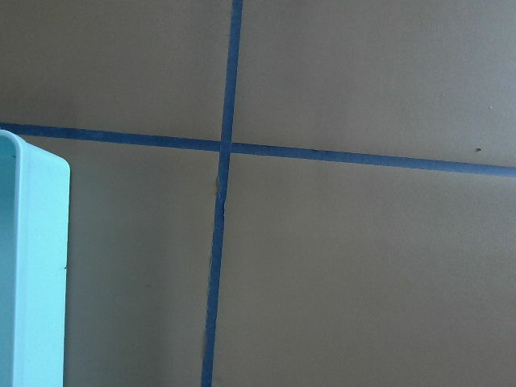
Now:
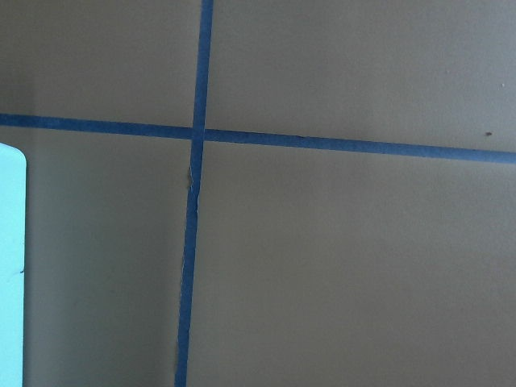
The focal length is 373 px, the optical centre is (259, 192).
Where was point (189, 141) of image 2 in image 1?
[218, 153]
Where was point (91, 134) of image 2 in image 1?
[130, 145]
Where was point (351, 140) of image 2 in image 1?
[359, 154]
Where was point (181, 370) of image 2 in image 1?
[208, 357]
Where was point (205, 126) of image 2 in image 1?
[232, 140]
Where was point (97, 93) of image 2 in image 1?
[136, 109]
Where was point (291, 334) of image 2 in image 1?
[306, 326]
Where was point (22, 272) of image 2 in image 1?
[65, 268]
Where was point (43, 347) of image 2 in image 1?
[84, 337]
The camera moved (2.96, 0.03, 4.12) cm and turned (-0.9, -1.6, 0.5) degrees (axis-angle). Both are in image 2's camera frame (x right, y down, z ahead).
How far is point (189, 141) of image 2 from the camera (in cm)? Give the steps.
Same point in image 1: (218, 153)
Lens distortion: small
Without the rotation = (218, 153) rotated by (0.9, 1.6, -0.5) degrees = (228, 147)
Parallax in x = 228 - 189 = 39 px
Pixels from centre = 228 - 259 = -31 px
Depth = (focal length * move right - pixels from centre * move ahead) / parallax = (373 * 2.96 - (-31) * 4.12) / 39 = (1104.08 - (-127.72)) / 39 = 1231.8 / 39 = 31.6 cm
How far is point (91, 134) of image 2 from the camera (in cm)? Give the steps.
Same point in image 1: (130, 145)
Lens distortion: small
Without the rotation = (130, 145) rotated by (0.9, 1.6, -0.5) degrees = (141, 141)
Parallax in x = 141 - 91 = 50 px
Pixels from centre = 141 - 259 = -118 px
Depth = (focal length * move right - pixels from centre * move ahead) / parallax = (373 * 2.96 - (-118) * 4.12) / 50 = (1104.08 - (-486.16)) / 50 = 1590.24 / 50 = 31.8 cm
